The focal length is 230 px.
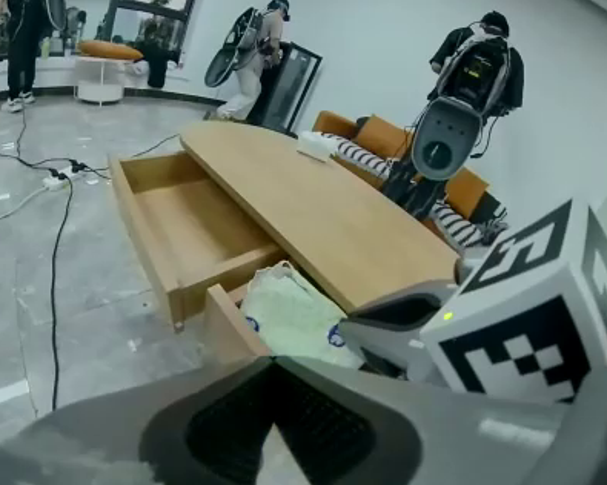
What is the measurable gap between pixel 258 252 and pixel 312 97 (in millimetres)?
2604

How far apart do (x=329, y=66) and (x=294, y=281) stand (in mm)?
2702

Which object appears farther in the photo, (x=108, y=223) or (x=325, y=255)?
(x=108, y=223)

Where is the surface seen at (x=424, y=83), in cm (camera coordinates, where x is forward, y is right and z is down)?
(170.4, 108.6, -134.9)

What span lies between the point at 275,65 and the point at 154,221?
7.666ft

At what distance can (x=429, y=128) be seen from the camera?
1.117 metres

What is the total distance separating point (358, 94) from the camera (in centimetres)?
206.8

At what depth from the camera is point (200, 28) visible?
1888 millimetres

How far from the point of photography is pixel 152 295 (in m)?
0.574

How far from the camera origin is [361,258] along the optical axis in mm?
345

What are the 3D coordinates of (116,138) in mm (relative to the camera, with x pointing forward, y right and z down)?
(1107, -1165, -671)

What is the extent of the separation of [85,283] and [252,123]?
2.462 m

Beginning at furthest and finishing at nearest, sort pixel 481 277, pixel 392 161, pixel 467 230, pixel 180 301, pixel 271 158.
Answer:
1. pixel 392 161
2. pixel 467 230
3. pixel 271 158
4. pixel 180 301
5. pixel 481 277

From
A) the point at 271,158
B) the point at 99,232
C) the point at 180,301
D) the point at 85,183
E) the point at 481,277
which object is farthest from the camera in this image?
the point at 85,183

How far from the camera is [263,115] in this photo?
2.328 m

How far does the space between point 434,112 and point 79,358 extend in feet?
5.603

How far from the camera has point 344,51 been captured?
6.504ft

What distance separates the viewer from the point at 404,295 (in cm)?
17.8

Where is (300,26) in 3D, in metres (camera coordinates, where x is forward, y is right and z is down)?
(2.133, 0.055, -2.506)

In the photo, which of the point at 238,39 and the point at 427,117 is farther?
the point at 238,39

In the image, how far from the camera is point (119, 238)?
0.644m

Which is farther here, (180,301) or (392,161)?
(392,161)

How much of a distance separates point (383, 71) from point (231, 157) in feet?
7.252
